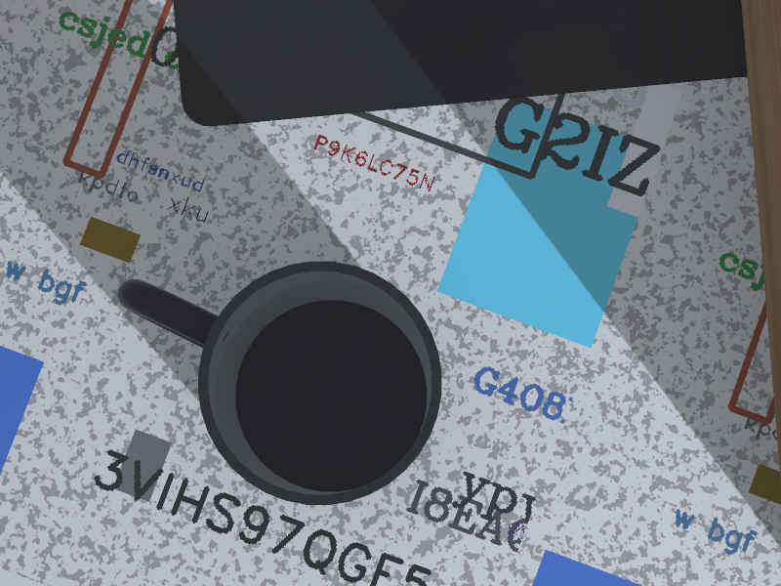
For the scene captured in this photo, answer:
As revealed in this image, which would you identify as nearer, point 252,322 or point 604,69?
point 252,322

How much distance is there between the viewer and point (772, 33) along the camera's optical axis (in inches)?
23.06

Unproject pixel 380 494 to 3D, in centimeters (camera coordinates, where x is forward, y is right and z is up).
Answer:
(61.6, -0.3, -6.9)

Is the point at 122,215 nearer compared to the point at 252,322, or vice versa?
the point at 252,322

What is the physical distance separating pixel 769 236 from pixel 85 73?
242mm

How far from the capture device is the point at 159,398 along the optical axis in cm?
61.9

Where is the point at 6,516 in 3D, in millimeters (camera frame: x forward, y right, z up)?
(616, -131, -76)

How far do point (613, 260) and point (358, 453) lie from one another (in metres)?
0.110

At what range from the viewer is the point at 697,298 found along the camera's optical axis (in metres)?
0.622

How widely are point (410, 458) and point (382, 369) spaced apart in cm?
9.4

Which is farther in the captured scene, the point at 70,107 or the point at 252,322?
the point at 70,107

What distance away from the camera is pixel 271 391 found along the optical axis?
2.019 feet

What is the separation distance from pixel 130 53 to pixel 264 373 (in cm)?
12.2

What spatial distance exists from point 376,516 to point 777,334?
0.487 feet

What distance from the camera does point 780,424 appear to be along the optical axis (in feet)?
2.002

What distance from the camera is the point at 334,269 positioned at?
0.530m

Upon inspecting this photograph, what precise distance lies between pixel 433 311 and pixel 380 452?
52 millimetres

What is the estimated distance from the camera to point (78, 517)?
615mm

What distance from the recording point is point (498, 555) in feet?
2.013

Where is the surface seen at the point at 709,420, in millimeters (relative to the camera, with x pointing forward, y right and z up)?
(618, 109, -44)

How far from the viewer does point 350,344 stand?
0.617 meters
